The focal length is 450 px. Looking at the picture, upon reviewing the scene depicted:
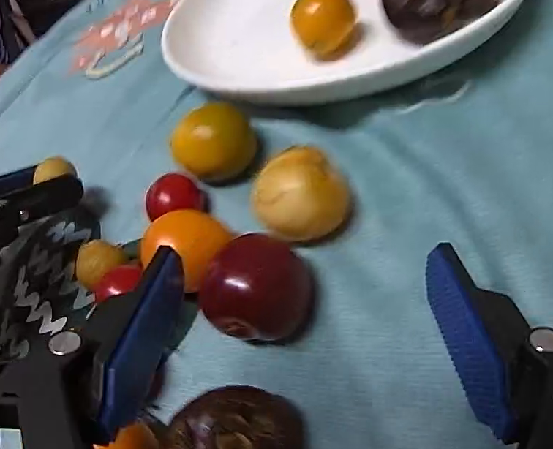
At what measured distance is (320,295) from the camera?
0.166m

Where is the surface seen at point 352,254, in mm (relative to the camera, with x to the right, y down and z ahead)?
(29, 12, 170)

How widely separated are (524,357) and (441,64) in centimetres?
15.3

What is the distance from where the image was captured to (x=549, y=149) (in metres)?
0.156

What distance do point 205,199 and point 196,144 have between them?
0.028 m

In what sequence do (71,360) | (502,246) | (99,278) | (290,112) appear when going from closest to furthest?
(71,360) < (502,246) < (99,278) < (290,112)

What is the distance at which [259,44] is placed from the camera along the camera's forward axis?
281 millimetres

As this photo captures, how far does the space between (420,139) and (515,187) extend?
49 mm

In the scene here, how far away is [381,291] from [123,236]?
0.138m

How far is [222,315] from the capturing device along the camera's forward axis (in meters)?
0.153

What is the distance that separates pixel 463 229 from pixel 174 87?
0.708 ft

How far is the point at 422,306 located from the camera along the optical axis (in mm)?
147

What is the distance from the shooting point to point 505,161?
0.163 meters

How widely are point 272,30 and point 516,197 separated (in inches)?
8.10

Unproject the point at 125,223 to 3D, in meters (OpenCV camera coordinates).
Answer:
(-0.081, 0.002, 0.233)

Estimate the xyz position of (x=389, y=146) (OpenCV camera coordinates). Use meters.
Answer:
(0.049, -0.033, 0.191)

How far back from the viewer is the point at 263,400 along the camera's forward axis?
138 millimetres

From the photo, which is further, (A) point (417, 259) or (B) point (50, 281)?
(B) point (50, 281)

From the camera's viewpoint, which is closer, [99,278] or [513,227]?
[513,227]

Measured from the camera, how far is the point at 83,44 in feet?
1.328

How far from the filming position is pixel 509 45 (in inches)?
7.73

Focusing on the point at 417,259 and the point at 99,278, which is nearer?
the point at 417,259

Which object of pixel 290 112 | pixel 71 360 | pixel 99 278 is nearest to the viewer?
pixel 71 360
